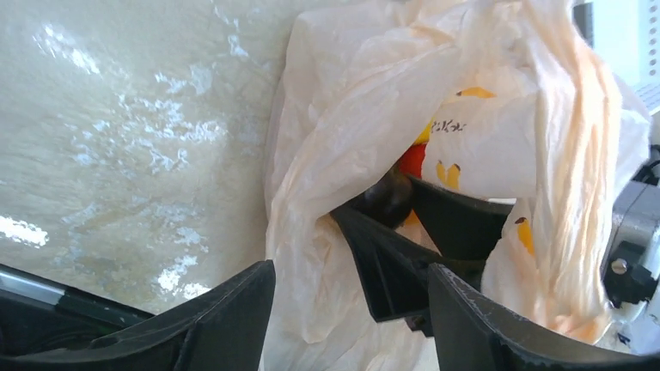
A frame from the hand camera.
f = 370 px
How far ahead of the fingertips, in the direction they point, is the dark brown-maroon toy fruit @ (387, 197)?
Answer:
The gripper's remaining advance to be level with the dark brown-maroon toy fruit @ (387, 197) is 0.100m.
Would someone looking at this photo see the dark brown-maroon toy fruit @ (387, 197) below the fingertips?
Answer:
No.
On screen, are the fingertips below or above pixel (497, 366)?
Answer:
The fingertips appear above pixel (497, 366) in the frame.
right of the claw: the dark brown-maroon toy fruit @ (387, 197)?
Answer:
yes
